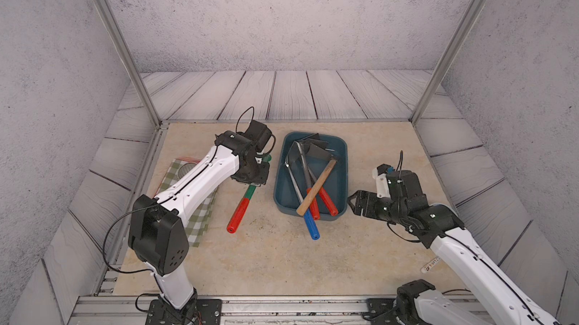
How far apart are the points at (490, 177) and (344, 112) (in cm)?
58.1
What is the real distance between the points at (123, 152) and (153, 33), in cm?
44.7
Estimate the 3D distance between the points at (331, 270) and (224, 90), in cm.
78.5
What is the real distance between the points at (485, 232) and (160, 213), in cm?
97.5
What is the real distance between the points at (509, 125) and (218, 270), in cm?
94.9
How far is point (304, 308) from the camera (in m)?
0.76
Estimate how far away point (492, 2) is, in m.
0.83
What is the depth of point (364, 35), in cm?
96.6
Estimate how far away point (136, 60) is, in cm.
103.6
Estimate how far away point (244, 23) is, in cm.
93.7
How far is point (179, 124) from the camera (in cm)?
125.2
